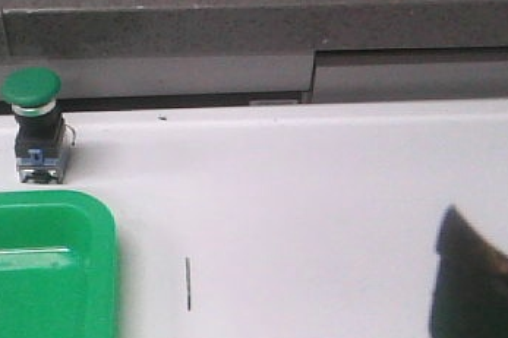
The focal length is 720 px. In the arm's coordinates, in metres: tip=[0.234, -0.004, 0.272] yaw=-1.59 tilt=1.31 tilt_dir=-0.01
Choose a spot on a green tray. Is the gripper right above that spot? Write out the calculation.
Green tray: pixel (30, 256)
Going straight down, the gripper lands: below the picture
Offset right in the picture ≈ -0.108 m
Offset up in the picture ≈ 0.233 m
Picture right, in the arm's axes = (cos(yaw), sin(yaw)) = (cos(-1.59), sin(-1.59)) = (-0.019, -1.000)
Picture up, in the arm's axes = (-sin(yaw), cos(yaw)) = (1.000, -0.019)
Move = offset right × picture right + offset up × picture up = -0.108 × (-0.019, -1.000) + 0.233 × (1.000, -0.019) = (0.235, 0.104) m
Goal = tip + move = (0.234, -0.004) + (0.235, 0.104) = (0.469, 0.100) m
Length of the move = √(0.235² + 0.104²) = 0.257 m
Lined up (within 0.02 m)? 0.257 ≥ 0.02, so no
